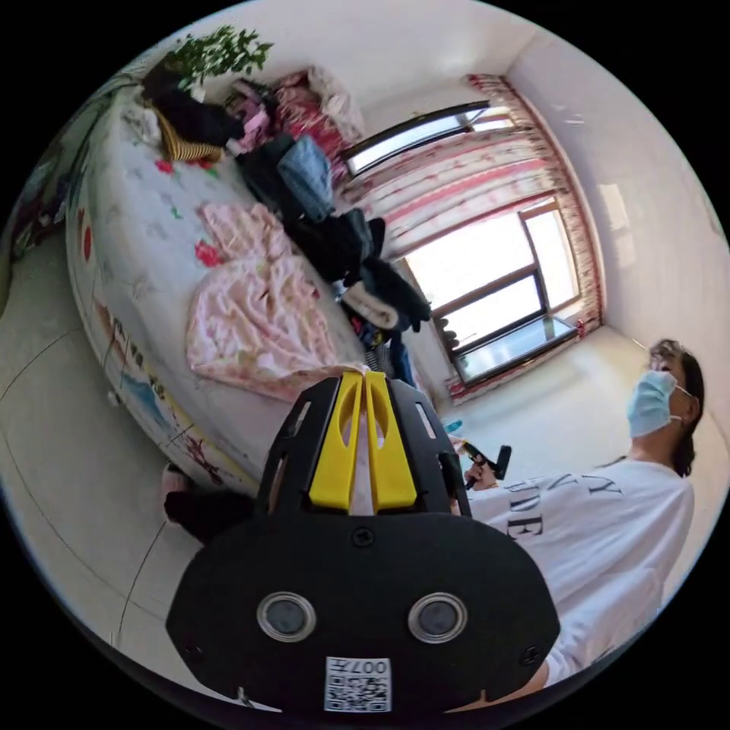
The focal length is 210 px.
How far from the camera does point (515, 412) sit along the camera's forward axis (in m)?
1.943

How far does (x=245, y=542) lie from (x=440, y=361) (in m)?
2.656

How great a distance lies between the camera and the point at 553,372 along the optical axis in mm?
1923

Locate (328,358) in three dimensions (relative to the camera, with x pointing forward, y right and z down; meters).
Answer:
(0.675, -0.129, -0.045)

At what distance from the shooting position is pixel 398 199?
1.653 metres

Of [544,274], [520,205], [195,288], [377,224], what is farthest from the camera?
[544,274]

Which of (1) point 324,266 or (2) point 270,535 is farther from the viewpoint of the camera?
(1) point 324,266

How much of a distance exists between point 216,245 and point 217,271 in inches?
3.72

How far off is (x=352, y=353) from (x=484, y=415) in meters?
1.945

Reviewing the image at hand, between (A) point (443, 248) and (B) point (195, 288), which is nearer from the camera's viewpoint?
(B) point (195, 288)

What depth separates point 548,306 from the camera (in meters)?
2.150

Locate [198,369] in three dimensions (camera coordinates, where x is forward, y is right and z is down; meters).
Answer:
(0.285, -0.277, -0.005)

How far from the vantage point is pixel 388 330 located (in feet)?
3.345

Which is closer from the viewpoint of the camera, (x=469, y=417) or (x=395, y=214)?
(x=395, y=214)

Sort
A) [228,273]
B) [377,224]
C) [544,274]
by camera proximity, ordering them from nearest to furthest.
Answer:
[228,273] < [377,224] < [544,274]

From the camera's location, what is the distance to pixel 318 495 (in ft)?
0.202

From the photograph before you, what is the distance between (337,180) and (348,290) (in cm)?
155.6

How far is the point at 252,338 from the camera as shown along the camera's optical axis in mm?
417

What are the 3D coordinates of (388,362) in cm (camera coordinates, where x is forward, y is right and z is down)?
(100.8, 9.3, -4.8)

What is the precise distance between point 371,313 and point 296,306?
1.449ft

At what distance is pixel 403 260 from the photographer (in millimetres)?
2061

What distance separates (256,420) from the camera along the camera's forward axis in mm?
353

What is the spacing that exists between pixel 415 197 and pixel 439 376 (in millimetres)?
2054
